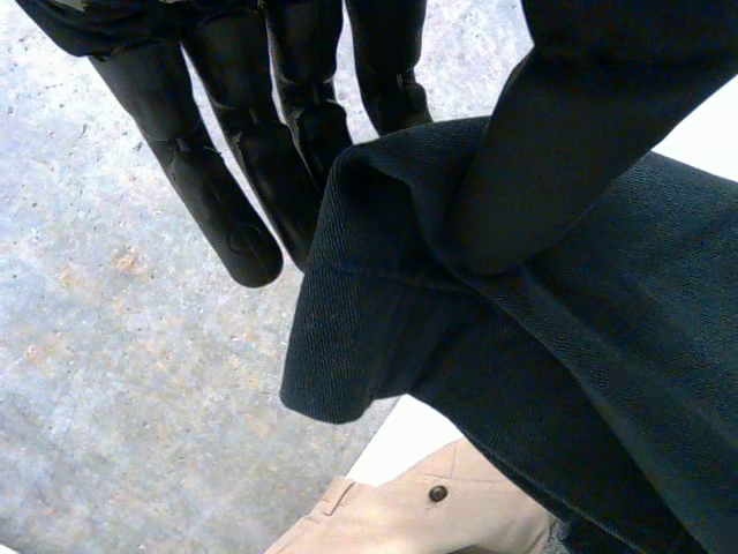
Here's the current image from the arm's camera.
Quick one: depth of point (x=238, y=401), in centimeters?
59.3

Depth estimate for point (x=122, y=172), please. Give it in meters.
0.539

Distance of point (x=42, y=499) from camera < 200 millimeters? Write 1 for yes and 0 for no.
0

